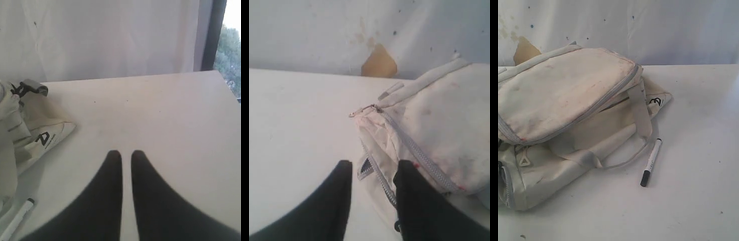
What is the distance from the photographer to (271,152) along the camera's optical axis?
0.525 m

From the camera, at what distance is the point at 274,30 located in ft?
2.332

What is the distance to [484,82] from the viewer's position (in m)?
0.510

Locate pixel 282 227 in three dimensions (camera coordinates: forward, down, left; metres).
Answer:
(0.066, 0.027, 0.022)

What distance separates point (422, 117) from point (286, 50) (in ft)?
1.714

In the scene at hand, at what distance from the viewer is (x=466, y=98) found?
47.4cm

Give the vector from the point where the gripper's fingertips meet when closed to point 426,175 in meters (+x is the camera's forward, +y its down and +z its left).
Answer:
(0.250, 0.054, -0.082)

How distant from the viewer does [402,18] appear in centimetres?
67.7

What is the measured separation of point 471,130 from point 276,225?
1.364ft

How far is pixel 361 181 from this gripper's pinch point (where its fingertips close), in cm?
34.5

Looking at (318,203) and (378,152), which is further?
(378,152)

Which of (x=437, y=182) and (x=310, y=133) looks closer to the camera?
(x=437, y=182)

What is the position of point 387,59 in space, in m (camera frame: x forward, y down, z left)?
(0.770, -0.191, -0.056)

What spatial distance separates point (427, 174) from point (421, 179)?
11.33 inches

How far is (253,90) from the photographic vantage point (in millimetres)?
687

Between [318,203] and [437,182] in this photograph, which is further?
[437,182]

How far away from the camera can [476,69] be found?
0.541m

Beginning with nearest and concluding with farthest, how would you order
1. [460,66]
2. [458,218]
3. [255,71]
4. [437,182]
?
[458,218], [437,182], [460,66], [255,71]

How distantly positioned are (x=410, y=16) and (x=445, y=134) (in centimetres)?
40.6

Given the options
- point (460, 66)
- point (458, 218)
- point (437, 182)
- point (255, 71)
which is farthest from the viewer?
point (255, 71)

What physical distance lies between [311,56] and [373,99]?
254 mm

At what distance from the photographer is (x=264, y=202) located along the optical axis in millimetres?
442

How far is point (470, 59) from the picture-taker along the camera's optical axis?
76.1cm

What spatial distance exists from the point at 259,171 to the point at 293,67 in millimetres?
412

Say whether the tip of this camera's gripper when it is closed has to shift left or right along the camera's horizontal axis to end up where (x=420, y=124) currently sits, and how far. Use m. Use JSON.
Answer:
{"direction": "right", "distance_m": 0.084}

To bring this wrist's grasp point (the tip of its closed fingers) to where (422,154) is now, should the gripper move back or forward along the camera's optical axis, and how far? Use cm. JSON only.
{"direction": "forward", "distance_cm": 26.1}

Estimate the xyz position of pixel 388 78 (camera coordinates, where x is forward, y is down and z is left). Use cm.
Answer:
(81.3, -14.1, -6.4)
